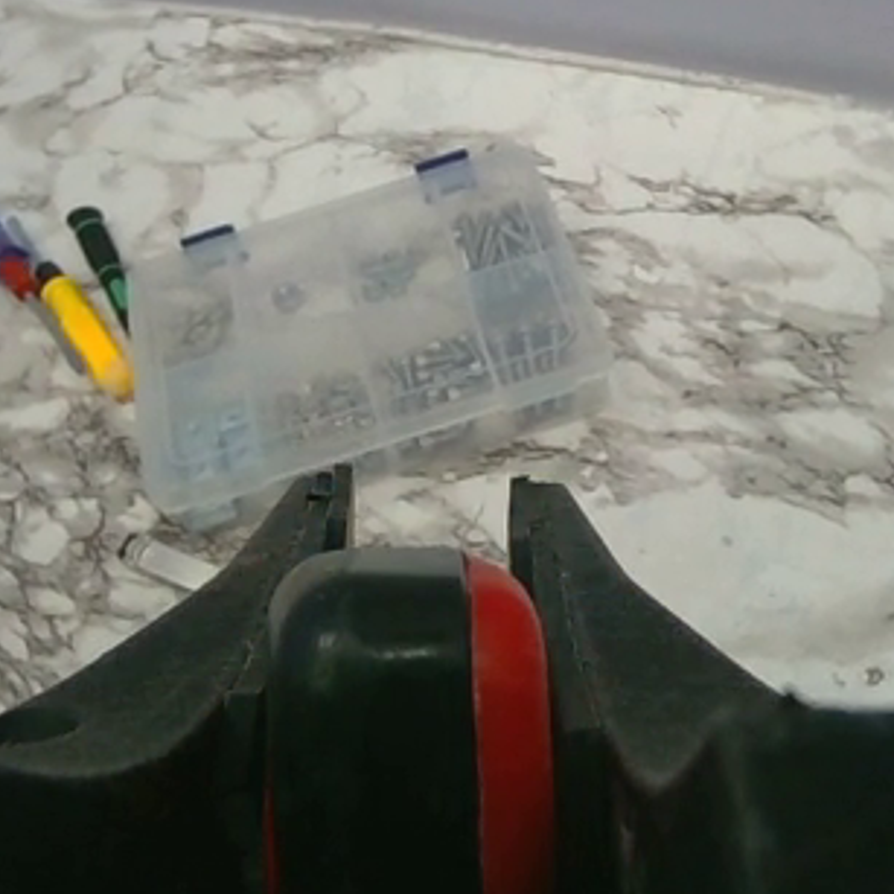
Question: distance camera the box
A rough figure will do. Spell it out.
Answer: Twenty inches

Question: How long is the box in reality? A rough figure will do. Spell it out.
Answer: Eight inches

